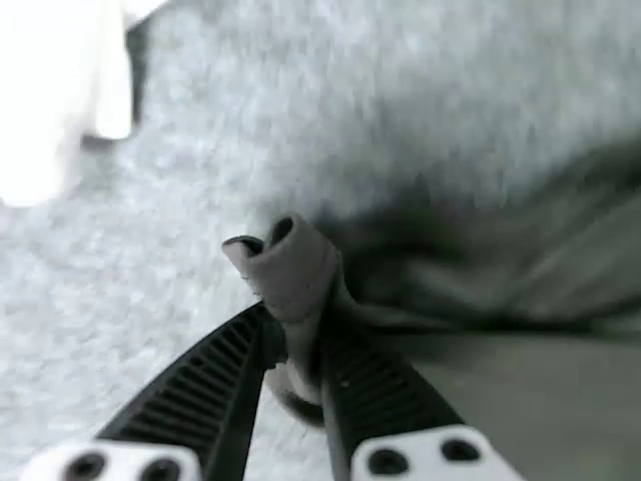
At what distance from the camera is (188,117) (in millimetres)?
108

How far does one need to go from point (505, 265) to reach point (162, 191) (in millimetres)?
95

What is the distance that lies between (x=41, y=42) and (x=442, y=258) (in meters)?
0.108

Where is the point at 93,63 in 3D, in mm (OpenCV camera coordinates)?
(-45, -36, 96)

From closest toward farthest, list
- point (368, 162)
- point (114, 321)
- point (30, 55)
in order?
1. point (30, 55)
2. point (368, 162)
3. point (114, 321)

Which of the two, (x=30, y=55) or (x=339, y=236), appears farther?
(x=339, y=236)

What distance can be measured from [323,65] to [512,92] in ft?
0.147

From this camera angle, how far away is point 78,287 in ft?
0.451

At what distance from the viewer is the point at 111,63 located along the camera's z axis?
9.7 cm

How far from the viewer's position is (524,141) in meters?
0.115

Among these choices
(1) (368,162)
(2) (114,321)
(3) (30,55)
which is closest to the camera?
(3) (30,55)

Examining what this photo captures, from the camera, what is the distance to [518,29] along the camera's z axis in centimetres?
9.8

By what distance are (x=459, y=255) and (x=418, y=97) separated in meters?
0.046

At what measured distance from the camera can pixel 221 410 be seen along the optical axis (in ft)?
0.290

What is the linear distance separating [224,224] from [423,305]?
0.204 ft

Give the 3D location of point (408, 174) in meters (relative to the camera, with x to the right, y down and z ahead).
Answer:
(0.026, -0.016, 0.119)

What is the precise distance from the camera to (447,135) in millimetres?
113

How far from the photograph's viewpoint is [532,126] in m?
0.112

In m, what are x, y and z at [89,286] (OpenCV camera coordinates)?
(-0.066, 0.015, 0.138)

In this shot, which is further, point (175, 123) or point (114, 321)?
point (114, 321)

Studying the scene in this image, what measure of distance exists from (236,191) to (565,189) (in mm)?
86

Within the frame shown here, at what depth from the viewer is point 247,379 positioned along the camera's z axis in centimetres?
10.0
